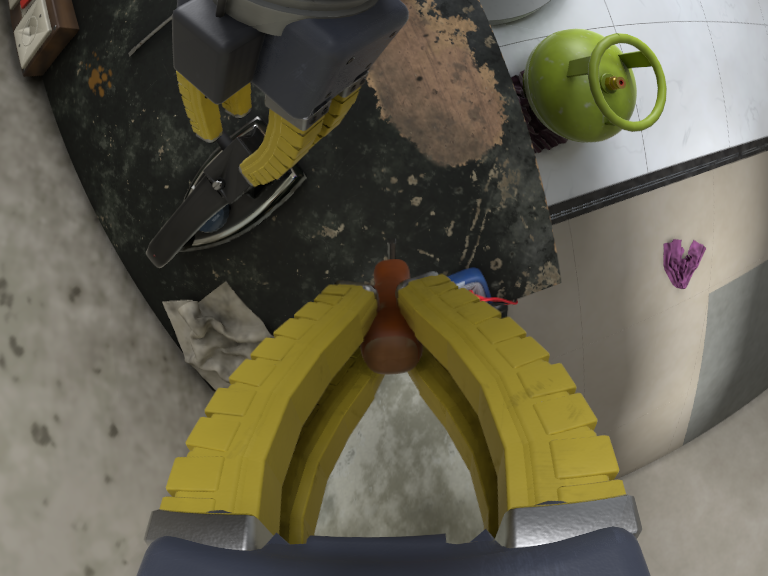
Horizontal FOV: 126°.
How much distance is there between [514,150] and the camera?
0.36 meters

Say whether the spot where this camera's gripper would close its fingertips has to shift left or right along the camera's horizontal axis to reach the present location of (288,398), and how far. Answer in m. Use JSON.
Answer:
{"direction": "left", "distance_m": 0.028}

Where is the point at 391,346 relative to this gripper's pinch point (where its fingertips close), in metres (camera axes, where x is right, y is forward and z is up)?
(-0.001, -0.022, -0.004)

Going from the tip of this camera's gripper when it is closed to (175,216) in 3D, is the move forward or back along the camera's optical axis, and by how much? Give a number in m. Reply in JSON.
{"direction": "forward", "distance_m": 0.142}

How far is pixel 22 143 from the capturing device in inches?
10.41

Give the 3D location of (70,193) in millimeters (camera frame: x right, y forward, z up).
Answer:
(-464, 354, 140)

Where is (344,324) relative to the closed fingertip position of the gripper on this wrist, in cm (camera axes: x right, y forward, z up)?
(-1.6, -3.3, 0.5)

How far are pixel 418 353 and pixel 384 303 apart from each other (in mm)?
26

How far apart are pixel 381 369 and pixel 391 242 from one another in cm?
12.6

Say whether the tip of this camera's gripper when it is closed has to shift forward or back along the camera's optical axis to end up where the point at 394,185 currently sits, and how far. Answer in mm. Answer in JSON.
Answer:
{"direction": "forward", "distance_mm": 237}

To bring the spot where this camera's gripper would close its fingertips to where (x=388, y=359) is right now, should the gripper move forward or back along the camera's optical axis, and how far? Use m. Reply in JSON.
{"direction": "back", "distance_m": 0.020}

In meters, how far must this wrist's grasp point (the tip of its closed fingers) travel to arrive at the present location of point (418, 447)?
0.27

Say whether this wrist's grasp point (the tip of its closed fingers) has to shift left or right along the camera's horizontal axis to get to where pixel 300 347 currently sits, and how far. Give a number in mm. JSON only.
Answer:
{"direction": "left", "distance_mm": 28}

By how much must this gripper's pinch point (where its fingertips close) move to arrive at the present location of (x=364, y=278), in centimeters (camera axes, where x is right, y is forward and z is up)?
(-2.8, 29.3, 2.9)

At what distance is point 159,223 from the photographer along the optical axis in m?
0.41

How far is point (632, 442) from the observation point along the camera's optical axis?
1.31m

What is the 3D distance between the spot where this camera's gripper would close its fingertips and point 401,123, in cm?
28.3

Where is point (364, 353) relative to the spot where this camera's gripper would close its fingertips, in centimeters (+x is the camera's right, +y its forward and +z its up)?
(-1.1, -1.8, -0.8)

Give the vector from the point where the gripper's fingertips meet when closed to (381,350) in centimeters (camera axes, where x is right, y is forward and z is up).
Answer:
(-0.4, -2.1, -0.6)
